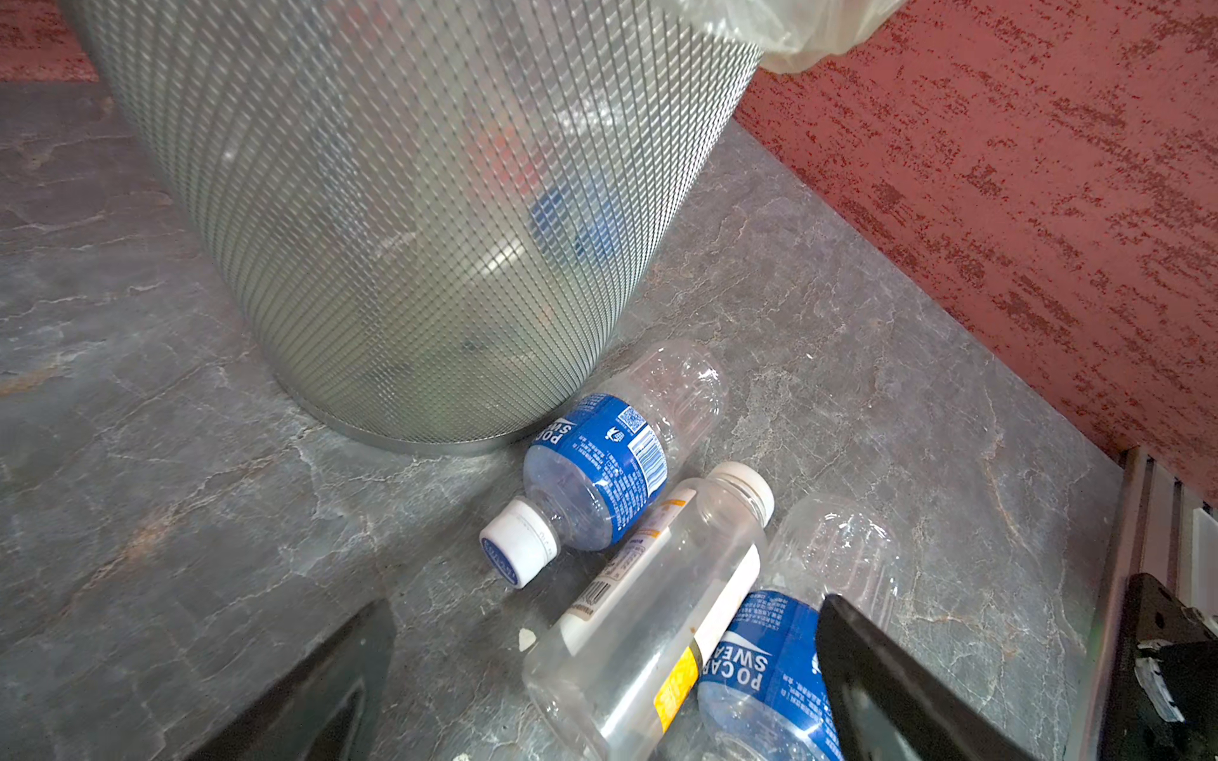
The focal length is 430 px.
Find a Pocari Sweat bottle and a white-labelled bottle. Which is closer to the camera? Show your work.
Pocari Sweat bottle: pixel (606, 453), depth ≈ 20.2 cm
White-labelled bottle: pixel (615, 661), depth ≈ 16.5 cm
Compare the depths: 16.5 < 20.2
Answer: white-labelled bottle
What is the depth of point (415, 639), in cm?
19.3
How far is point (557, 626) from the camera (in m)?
0.182
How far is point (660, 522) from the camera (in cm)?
21.2
